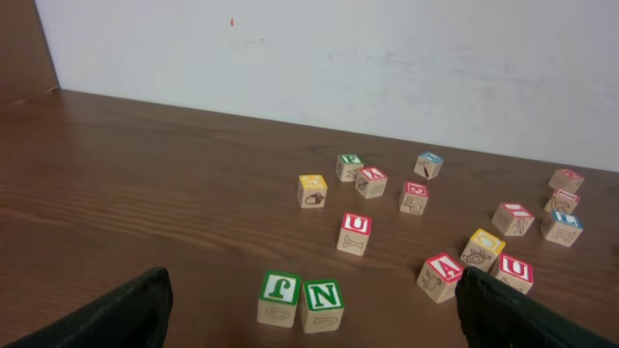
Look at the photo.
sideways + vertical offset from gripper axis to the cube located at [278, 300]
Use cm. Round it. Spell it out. Left by three centimetres, down by twelve centimetres
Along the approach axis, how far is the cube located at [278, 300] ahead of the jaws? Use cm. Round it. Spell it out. Ten centimetres
